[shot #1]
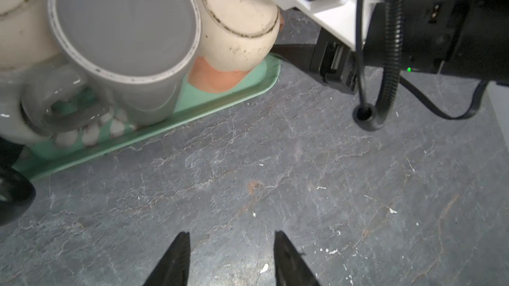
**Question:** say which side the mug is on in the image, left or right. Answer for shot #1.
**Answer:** Left

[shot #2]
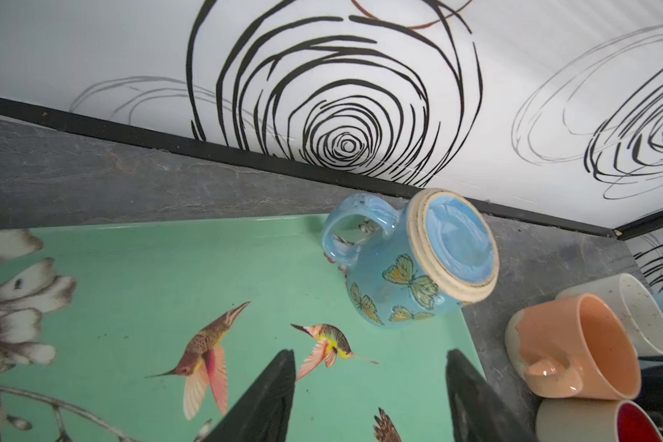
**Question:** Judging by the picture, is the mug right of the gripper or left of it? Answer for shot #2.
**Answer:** Right

